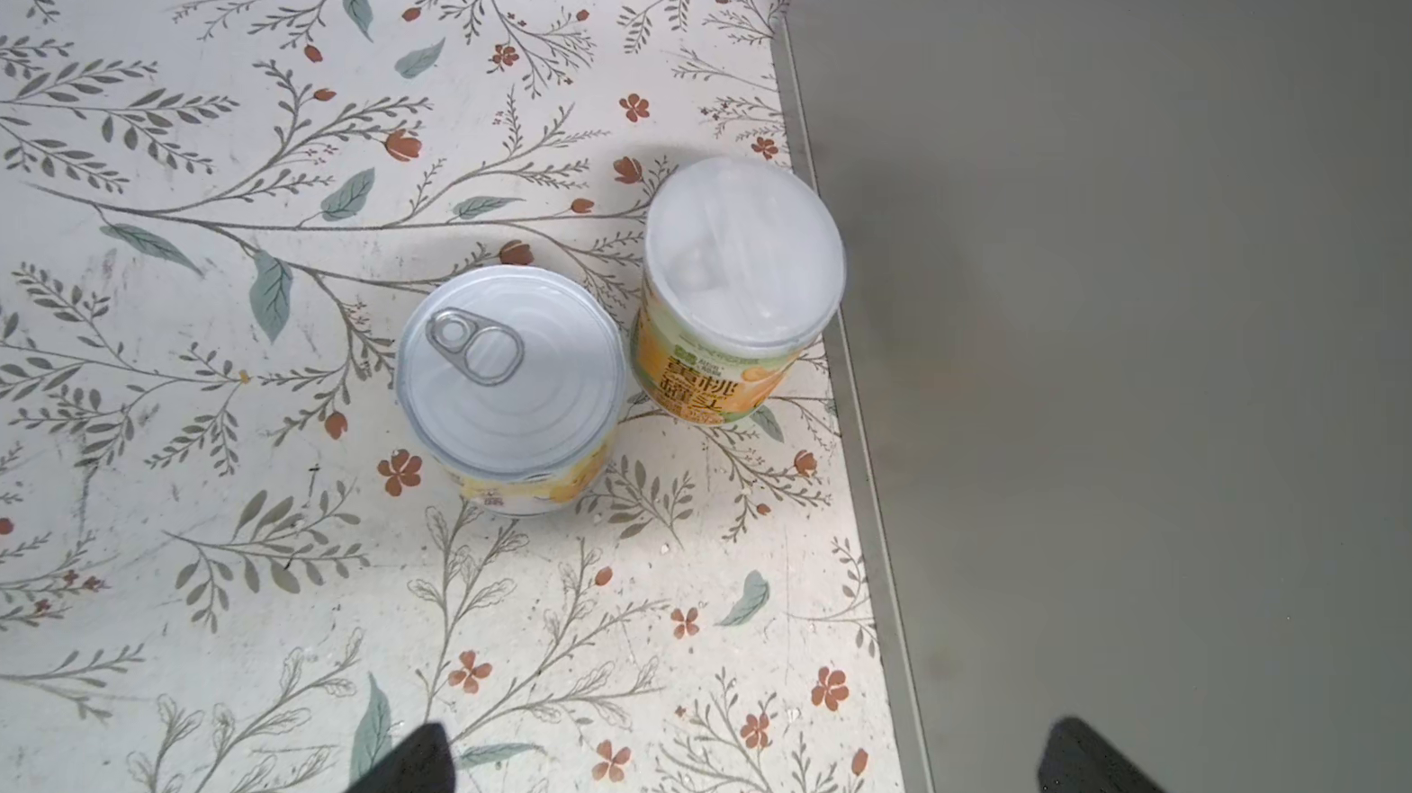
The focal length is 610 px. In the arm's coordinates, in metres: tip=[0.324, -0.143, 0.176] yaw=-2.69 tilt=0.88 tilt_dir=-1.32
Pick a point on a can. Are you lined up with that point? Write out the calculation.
Can: at (509, 384)
Going straight down, the gripper lands at: (644, 708)
Error right in the image ≈ -0.057 m
Error up in the image ≈ 0.098 m
Image right, in the arm's axes = (cos(yaw), sin(yaw)) = (cos(-2.69), sin(-2.69)) = (-0.900, -0.436)
Image up, in the arm's axes = (-sin(yaw), cos(yaw)) = (0.436, -0.900)
Move = error right × image right + error up × image up = -0.057 × (-0.900, -0.436) + 0.098 × (0.436, -0.900) = (0.094, -0.063) m
Target = tip + move = (0.324, -0.143) + (0.094, -0.063) = (0.418, -0.206) m
Length of the move = √(0.094² + (-0.063)²) = 0.113 m
Lined up (within 0.02 m)? 0.113 ≥ 0.02, so no
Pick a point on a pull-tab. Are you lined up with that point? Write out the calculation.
Pull-tab: at (455, 328)
Going straight down, the gripper lands at: (644, 708)
Error right in the image ≈ -0.077 m
Error up in the image ≈ 0.115 m
Image right, in the arm's axes = (cos(yaw), sin(yaw)) = (cos(-2.69), sin(-2.69)) = (-0.900, -0.436)
Image up, in the arm's axes = (-sin(yaw), cos(yaw)) = (0.436, -0.900)
Move = error right × image right + error up × image up = -0.077 × (-0.900, -0.436) + 0.115 × (0.436, -0.900) = (0.119, -0.070) m
Target = tip + move = (0.324, -0.143) + (0.119, -0.070) = (0.443, -0.213) m
Length of the move = √(0.119² + (-0.070)²) = 0.138 m
Lined up (within 0.02 m)? 0.138 ≥ 0.02, so no
